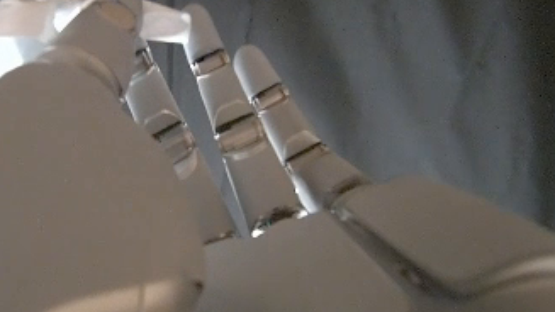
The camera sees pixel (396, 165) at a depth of 65 centimeters.
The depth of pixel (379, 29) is 54 centimeters.
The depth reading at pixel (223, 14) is 51 centimeters.
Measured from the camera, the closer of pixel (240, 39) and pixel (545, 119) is pixel (240, 39).
